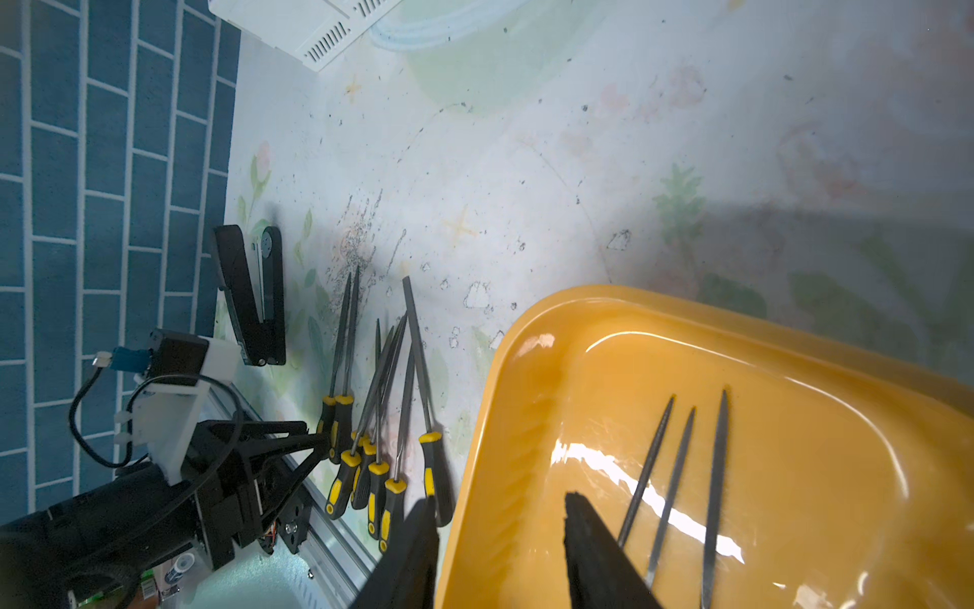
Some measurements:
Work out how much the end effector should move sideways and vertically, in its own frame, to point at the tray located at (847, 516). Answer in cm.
It's 13.8 centimetres right and 3.7 centimetres down in the gripper's frame.

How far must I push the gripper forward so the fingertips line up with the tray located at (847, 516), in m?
0.025 metres forward.

